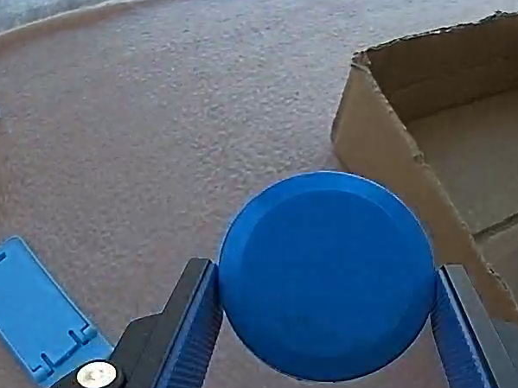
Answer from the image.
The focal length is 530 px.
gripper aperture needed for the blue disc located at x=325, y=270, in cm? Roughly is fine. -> 5 cm
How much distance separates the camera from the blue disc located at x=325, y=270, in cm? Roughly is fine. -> 11 cm
